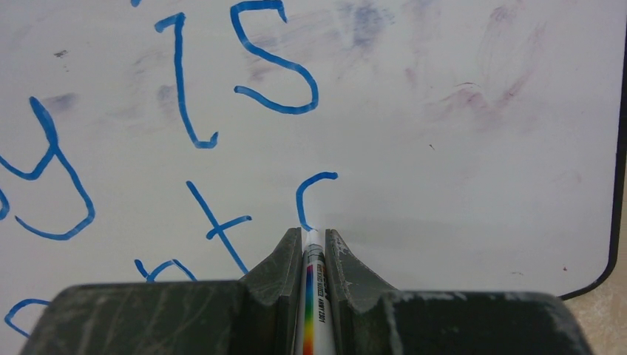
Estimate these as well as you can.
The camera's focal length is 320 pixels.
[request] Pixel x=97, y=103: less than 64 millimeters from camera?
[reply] No.
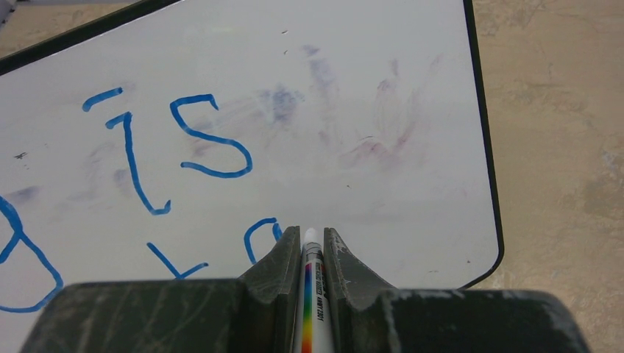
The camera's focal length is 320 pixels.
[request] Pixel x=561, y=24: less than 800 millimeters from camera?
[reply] Yes.
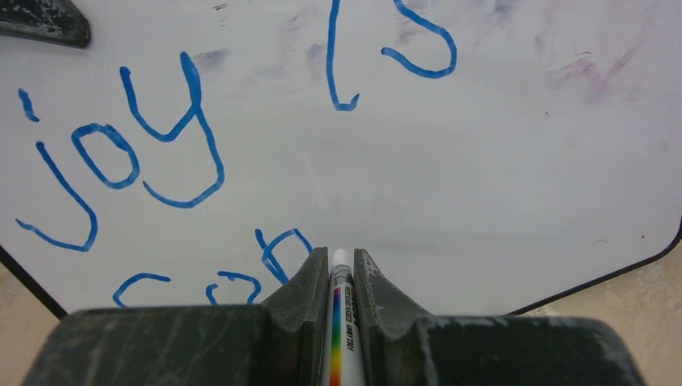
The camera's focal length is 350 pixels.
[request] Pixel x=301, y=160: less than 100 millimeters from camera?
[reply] No.
